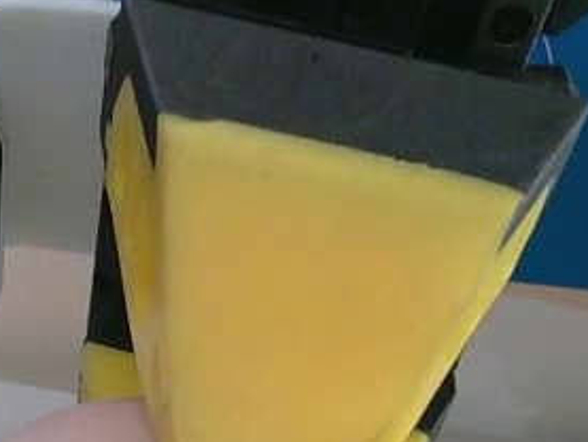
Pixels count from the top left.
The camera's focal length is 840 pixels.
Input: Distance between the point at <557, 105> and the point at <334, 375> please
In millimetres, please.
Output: The real-world distance between the point at <557, 105> and the point at <334, 375> is approximately 45 millimetres.
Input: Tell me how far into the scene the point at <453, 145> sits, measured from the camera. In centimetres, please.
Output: The point at <453, 145> sits 8 centimetres from the camera.
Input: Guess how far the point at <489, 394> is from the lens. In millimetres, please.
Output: From the lens, the point at <489, 394> is about 724 millimetres away.
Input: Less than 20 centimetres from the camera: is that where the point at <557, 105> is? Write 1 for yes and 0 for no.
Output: 1
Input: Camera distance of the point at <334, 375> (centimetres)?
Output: The camera is separated from the point at <334, 375> by 7 centimetres.
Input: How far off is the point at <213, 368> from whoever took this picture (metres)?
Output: The estimated depth of the point at <213, 368> from the camera is 0.07 metres.
